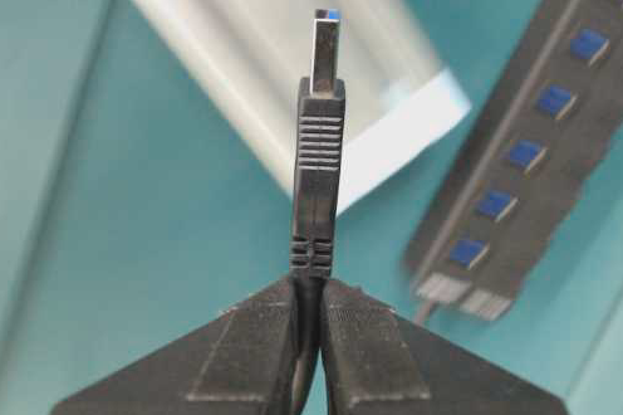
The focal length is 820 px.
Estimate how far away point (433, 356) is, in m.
0.102
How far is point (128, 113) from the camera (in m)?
0.279
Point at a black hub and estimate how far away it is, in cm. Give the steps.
Position in the image: (541, 135)
Opposite edges: (490, 93), (600, 161)
Apparent size = √((600 - 490)² + (161 - 93)²) = 129 px
True size ≈ 4.6 cm
Distance from the camera = focal length · true size / apparent size = 820 · 4.6 / 129 = 29.2 cm
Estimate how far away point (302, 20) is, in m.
0.261
